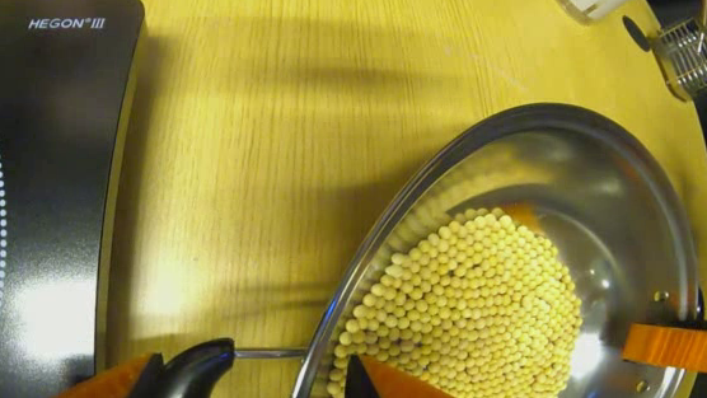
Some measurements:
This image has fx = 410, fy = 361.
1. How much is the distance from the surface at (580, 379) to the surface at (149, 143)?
About 12.6 inches.
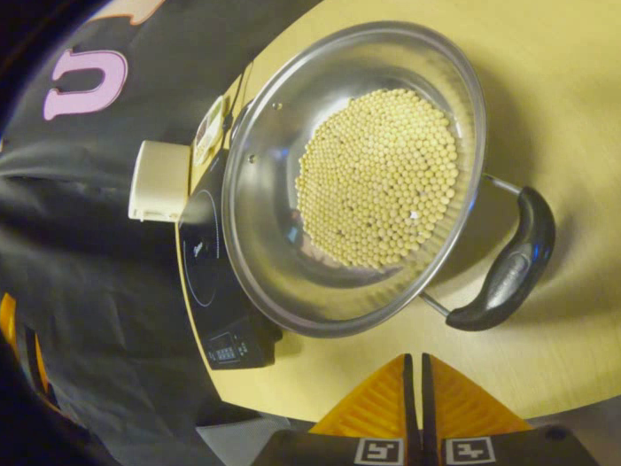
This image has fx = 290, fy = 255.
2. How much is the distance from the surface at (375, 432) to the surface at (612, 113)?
About 10.2 inches.
